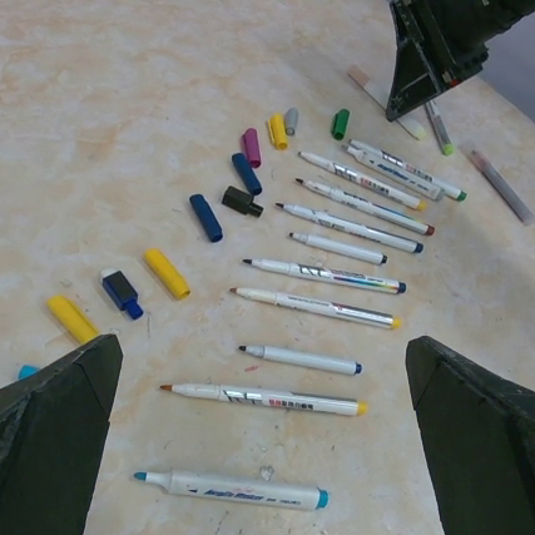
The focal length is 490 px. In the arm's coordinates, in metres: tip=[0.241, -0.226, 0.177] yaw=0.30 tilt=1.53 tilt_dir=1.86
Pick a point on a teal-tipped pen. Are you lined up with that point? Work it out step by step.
Teal-tipped pen: pixel (232, 488)
Where the gripper would land if lowered straight down: (196, 488)
Offset right in the picture ≈ 0.021 m
Offset up in the picture ≈ 0.002 m
Picture right, in the arm's axes = (cos(yaw), sin(yaw)) = (cos(0.30), sin(0.30)) = (0.955, 0.296)
Picture up, in the arm's axes = (-sin(yaw), cos(yaw)) = (-0.296, 0.955)
Move = offset right × picture right + offset up × picture up = 0.021 × (0.955, 0.296) + 0.002 × (-0.296, 0.955) = (0.019, 0.008) m
Target = tip + move = (0.241, -0.226) + (0.019, 0.008) = (0.260, -0.218) m
Distance to move = √(0.019² + 0.008²) = 0.021 m
Lined up (within 0.02 m)? 0.021 ≥ 0.02, so no
